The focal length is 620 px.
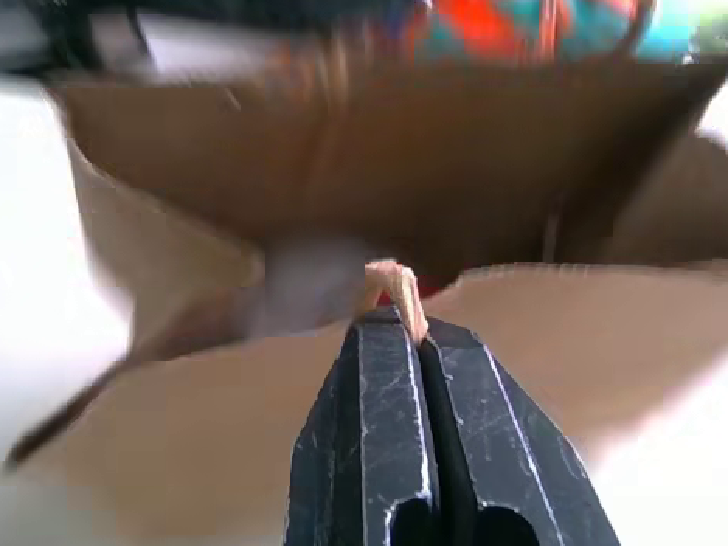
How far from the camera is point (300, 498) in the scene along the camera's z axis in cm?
6.1

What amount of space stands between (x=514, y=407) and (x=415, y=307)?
0.074 ft

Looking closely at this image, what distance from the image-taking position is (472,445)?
0.064m

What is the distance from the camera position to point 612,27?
40.5 centimetres

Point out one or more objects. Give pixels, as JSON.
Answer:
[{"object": "pale plush toy", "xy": [298, 287]}]

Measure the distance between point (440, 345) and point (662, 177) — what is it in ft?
0.534

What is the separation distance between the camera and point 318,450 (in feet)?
0.213

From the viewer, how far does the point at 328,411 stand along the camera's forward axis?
0.069 m

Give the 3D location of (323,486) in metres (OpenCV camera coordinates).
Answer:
(-0.004, 0.021, 0.061)

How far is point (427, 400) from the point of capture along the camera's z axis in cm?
7.2

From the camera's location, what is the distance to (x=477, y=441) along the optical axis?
0.064 meters

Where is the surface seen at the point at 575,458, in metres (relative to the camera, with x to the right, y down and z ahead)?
(0.022, 0.020, 0.065)

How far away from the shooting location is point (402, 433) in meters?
0.064

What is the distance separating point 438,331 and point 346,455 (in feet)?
0.086
